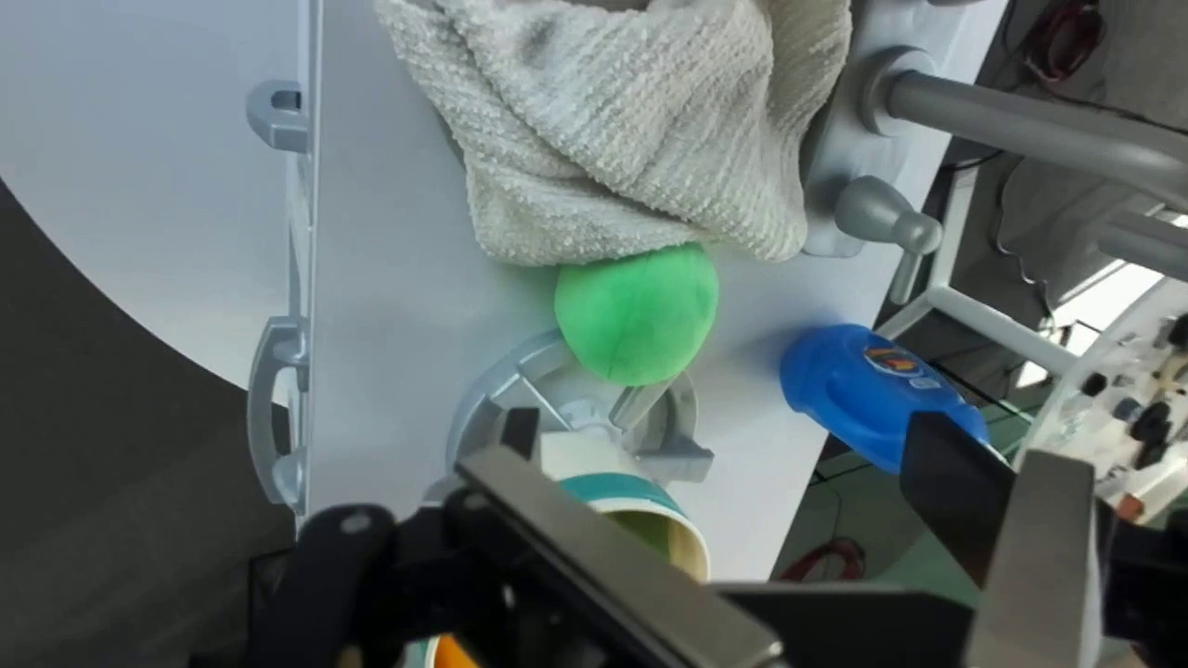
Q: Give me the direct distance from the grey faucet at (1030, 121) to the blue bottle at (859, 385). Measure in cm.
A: 13.6 centimetres
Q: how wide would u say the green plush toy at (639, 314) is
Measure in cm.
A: 6.3 centimetres
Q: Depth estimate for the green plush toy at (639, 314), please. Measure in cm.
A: 25.6 centimetres
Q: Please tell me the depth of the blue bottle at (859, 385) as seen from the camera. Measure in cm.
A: 33.0 centimetres
